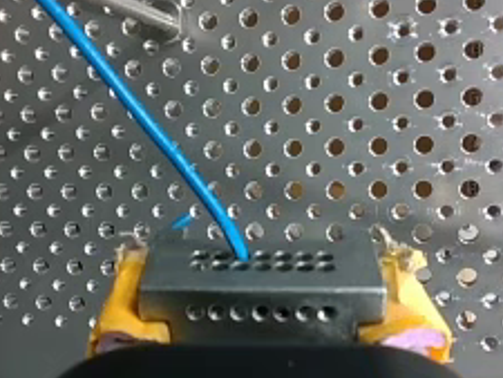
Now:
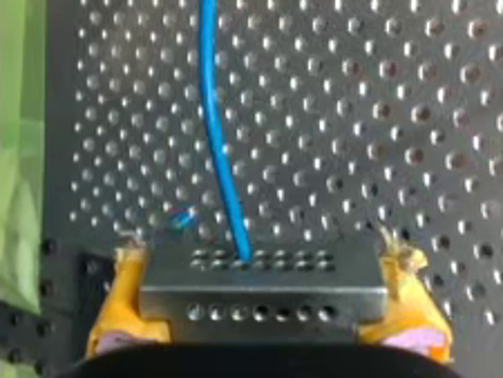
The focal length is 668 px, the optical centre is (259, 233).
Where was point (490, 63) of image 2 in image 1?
[10, 107]
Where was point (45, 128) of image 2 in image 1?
out of view
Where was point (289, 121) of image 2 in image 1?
out of view
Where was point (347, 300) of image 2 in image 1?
moved
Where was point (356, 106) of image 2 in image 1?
out of view
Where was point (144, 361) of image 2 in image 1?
on the gripper
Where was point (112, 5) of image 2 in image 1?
out of view
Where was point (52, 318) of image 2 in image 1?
out of view
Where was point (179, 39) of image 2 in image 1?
out of view
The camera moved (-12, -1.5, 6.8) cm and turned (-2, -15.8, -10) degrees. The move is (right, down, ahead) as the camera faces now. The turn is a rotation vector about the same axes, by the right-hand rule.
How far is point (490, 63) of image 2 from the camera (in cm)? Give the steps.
Same point in image 1: (10, 107)
Lens distortion: small
With the camera's turn undone = (10, 107) rotated by (2, 15.8, 10) degrees = (229, 67)
Parallax in x = 229 - 490 = -261 px
Pixels from centre = 229 - 259 = -30 px
Depth = (focal length * move right - pixels from centre * move ahead) / parallax = (668 * (-12) - (-30) * 6.8) / (-261) = (-8016 - (-204)) / (-261) = -7812 / (-261) = 29.9 cm
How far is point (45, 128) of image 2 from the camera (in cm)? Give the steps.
Same point in image 1: out of view, so can't triangulate
Depth by eye: about 46.0 cm
